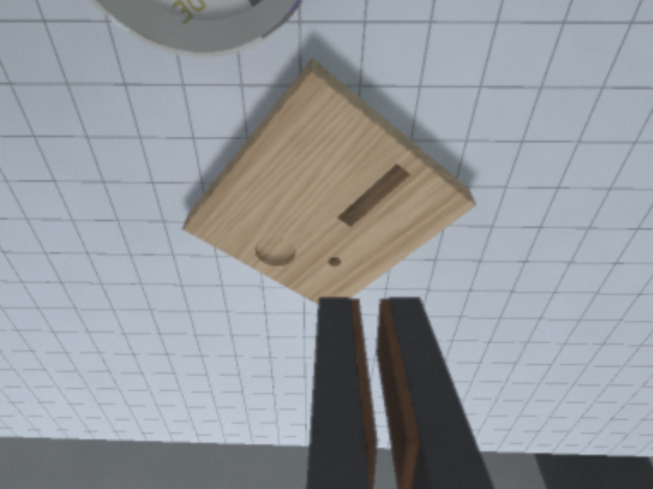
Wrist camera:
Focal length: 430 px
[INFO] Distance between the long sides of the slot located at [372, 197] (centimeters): 0.7
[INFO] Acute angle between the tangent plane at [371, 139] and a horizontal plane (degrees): 0
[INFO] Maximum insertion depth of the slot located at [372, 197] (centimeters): 0.8
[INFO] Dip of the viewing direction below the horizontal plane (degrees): 48
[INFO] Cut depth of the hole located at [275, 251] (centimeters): 0.4
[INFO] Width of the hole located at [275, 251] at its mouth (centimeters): 1.7
